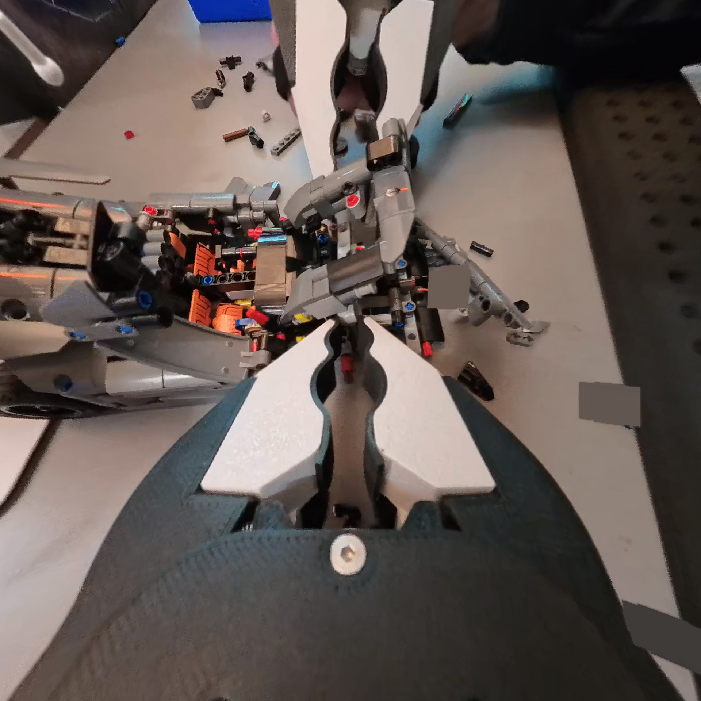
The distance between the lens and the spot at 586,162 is 22.3 centimeters.
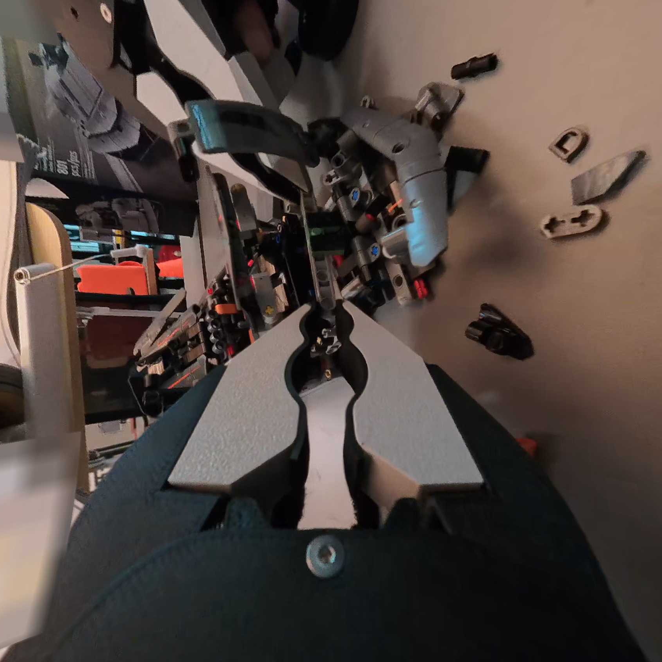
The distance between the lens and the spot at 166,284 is 190.9 centimeters.
